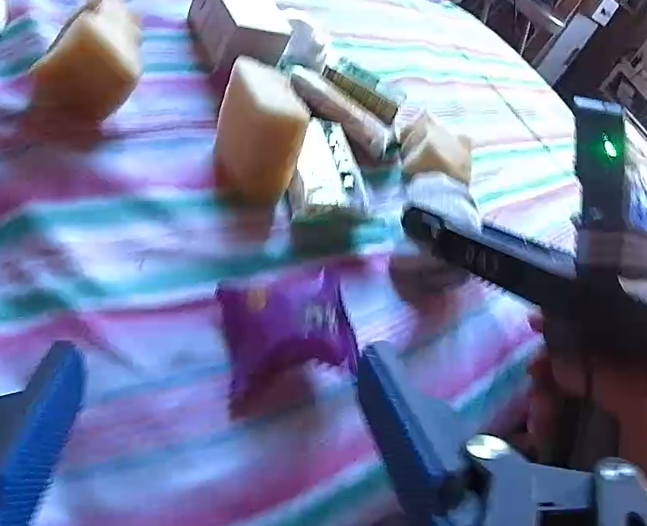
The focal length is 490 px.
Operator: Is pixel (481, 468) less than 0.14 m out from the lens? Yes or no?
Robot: yes
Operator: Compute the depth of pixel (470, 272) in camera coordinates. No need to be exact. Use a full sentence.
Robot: Pixel (470, 272) is at a depth of 0.23 m.
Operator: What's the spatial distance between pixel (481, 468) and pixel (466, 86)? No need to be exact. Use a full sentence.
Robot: Measured point to point, pixel (481, 468) and pixel (466, 86) are 0.58 m apart.
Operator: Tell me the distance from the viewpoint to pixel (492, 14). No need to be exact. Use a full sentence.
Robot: Looking through the camera, pixel (492, 14) is about 1.76 m away.
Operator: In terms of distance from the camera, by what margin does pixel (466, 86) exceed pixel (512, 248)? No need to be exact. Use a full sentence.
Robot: Subtracting the depth of pixel (512, 248) from that of pixel (466, 86) gives 0.36 m.
